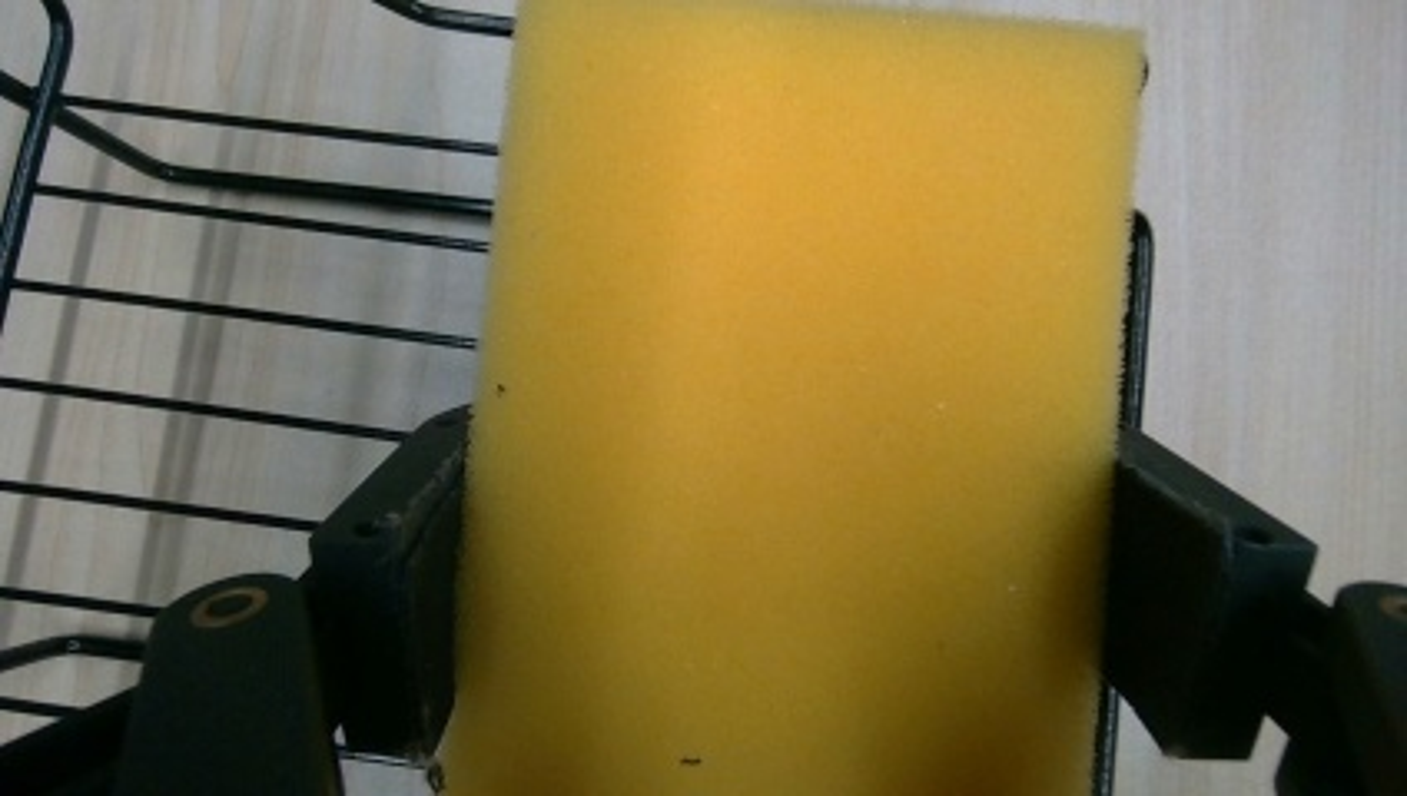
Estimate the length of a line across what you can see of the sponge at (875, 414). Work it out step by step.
Physical span: about 6.7 cm
Edges: (478, 387), (1113, 431)
Apparent span = sqrt((1113 - 478)^2 + (431 - 387)^2) = 637 px
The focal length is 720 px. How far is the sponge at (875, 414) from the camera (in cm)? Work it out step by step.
Distance = focal length * physical span / apparent span = 720 * 6.7 / 637 = 7.6 cm
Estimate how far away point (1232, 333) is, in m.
0.162
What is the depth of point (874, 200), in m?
0.070
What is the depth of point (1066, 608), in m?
0.075
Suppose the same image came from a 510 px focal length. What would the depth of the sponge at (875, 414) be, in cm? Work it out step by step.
Distance = focal length * physical span / apparent span = 510 * 6.7 / 637 = 5.4 cm
